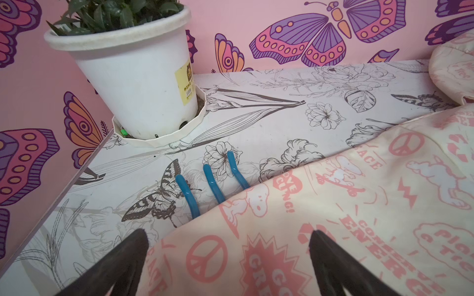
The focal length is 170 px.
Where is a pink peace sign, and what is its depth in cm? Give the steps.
Location: (205, 273)
Endpoints: (190, 248), (224, 269)
Size in pixels = √((224 − 190)² + (269 − 248)²) = 40 px
Physical size ≈ 3.0 cm
Distance = focal length × physical size ÷ size in pixels = 170 × 3.0 ÷ 40 = 12.8 cm
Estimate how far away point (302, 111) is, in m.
0.283
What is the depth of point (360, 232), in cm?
14.6
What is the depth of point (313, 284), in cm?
11.9
